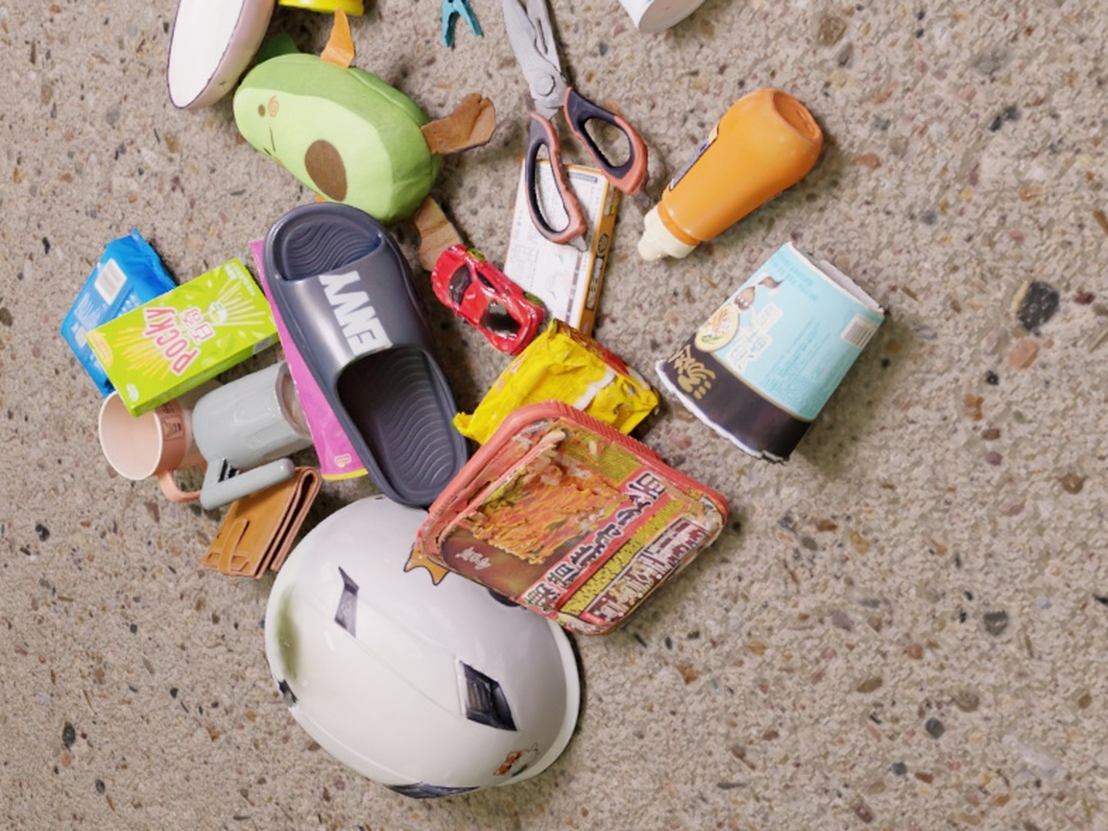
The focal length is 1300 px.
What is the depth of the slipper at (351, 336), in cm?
100.8
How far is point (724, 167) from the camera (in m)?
0.858
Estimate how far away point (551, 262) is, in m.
0.976
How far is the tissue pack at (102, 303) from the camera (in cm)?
126.8
